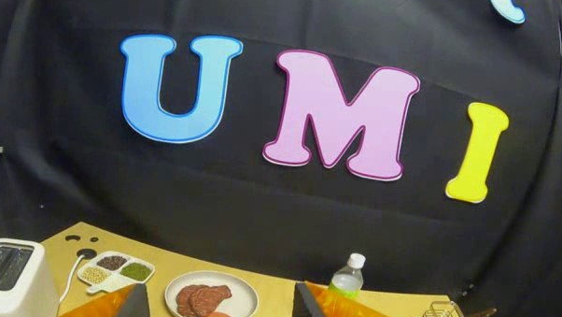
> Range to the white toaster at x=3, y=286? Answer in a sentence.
It's 0.254 m away.
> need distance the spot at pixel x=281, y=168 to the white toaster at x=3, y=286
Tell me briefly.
approx 0.641 m
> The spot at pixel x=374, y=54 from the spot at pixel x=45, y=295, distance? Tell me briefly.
Around 0.890 m.
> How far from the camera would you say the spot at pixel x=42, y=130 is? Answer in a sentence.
I'd estimate 0.787 m.
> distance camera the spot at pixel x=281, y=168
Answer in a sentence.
It's about 0.741 m away.
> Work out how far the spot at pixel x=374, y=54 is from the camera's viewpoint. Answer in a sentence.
That's 0.679 m.
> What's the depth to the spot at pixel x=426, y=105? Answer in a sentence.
It's 0.689 m away.
